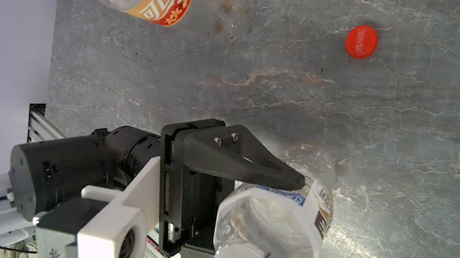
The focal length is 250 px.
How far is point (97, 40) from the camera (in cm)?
48.1
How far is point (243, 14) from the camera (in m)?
0.323
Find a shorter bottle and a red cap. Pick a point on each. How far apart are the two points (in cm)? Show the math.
Shorter bottle: at (293, 226), depth ≈ 13.8 cm
Red cap: at (361, 41), depth ≈ 25.0 cm
Offset in the image plane ≈ 16.2 cm
Depth offset = 25.0 − 13.8 = 11.2 cm
Distance = √(offset in the image plane² + depth offset²) = √(16.2² + 11.2²) = 19.7 cm
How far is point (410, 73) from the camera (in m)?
0.241
